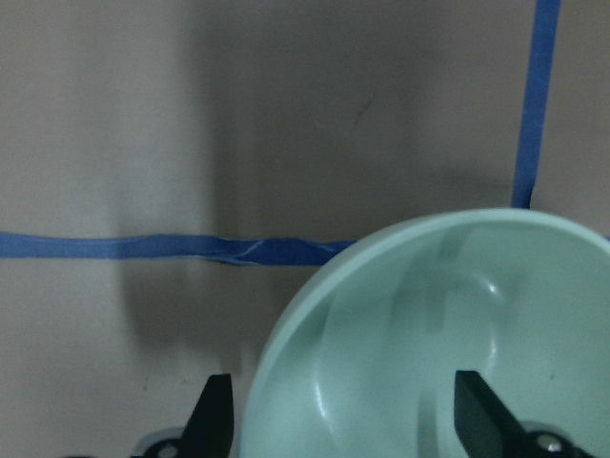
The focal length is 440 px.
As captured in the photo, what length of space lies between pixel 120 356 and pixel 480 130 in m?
0.161

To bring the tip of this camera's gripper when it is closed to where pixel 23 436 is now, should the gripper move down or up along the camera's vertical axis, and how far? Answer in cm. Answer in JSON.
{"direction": "down", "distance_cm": 1.9}

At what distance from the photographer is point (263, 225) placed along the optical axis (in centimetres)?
16.3

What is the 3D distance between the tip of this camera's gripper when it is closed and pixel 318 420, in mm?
16

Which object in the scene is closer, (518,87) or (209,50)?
(209,50)

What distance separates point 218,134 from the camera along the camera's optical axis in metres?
0.154

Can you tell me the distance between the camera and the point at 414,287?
16.8 centimetres

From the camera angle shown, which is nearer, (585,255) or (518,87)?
(585,255)

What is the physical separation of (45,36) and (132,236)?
0.227ft

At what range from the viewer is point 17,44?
0.140 m

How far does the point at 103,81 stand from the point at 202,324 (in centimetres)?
9.1

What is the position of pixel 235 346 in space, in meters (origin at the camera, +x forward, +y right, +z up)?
(0.170, -0.027, -0.045)

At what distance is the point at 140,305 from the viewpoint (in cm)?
16.1

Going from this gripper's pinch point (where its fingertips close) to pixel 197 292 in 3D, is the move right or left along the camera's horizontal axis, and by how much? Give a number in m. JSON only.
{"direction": "left", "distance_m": 0.053}

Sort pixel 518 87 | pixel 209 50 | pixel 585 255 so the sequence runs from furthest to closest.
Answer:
pixel 518 87, pixel 209 50, pixel 585 255

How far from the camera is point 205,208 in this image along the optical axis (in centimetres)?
15.8

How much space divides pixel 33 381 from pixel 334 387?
110mm

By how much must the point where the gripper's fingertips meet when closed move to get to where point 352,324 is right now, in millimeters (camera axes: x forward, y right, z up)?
(7, 4, 22)

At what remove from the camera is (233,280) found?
16.5cm

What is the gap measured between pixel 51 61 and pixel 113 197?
0.154 feet

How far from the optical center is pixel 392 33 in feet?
0.517

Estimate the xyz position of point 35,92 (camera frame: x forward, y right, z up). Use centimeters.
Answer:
(14.3, -8.8, 4.5)

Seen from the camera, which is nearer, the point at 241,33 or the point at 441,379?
the point at 241,33

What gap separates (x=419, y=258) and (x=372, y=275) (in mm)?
18

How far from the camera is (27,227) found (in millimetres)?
150

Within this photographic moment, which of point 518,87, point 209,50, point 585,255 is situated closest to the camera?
point 585,255

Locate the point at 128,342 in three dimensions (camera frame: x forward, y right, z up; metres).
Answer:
(0.163, -0.066, -0.041)
